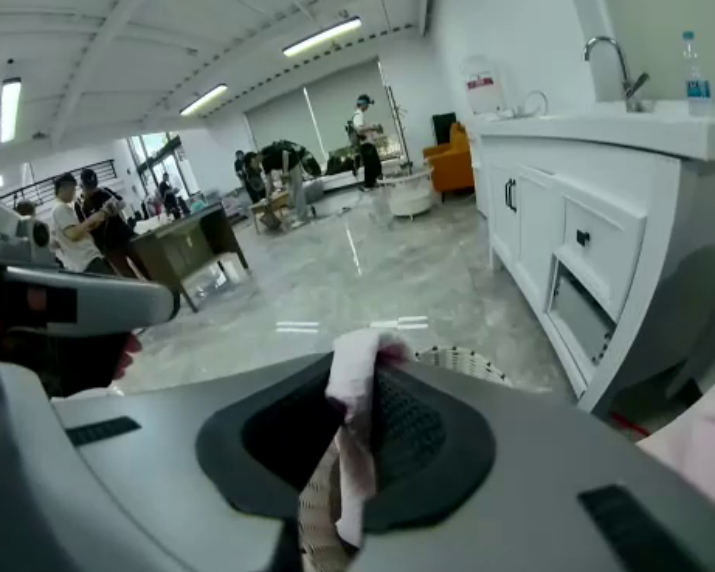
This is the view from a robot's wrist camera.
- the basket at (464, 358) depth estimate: 17.9 in.
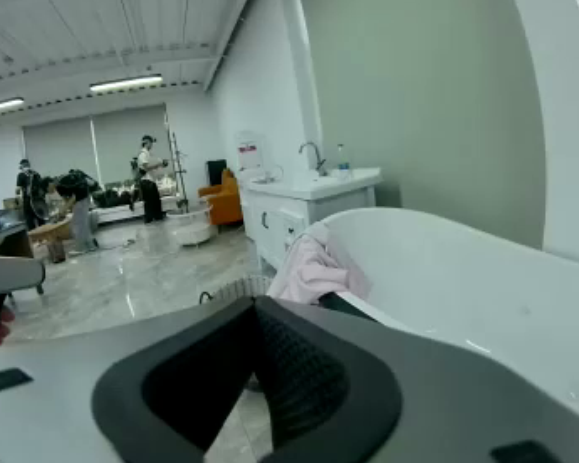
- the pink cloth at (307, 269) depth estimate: 31.1 in.
